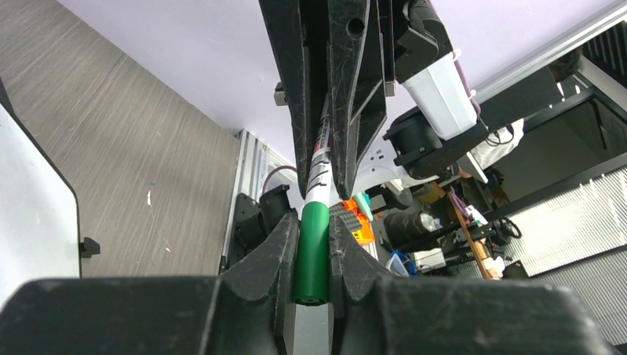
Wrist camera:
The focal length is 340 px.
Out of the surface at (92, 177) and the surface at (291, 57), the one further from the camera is the surface at (92, 177).
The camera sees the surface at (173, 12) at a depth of 64.1 cm.
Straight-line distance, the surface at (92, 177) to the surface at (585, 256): 398.5 cm.
